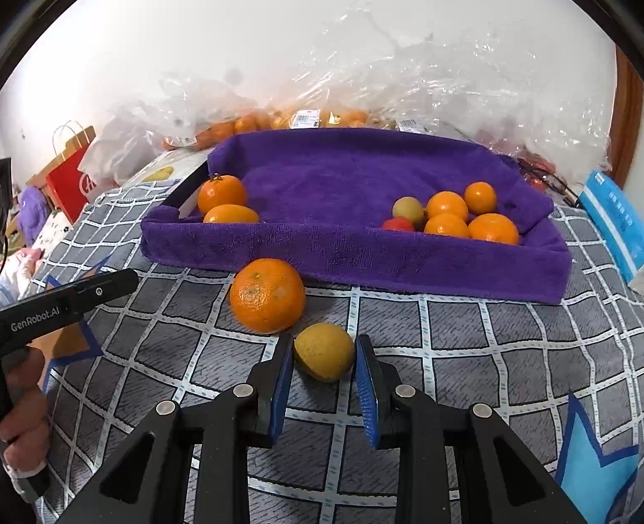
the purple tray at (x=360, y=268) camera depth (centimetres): 15
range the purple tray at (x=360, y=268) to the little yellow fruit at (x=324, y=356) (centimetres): 6
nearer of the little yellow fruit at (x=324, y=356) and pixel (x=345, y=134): little yellow fruit at (x=324, y=356)
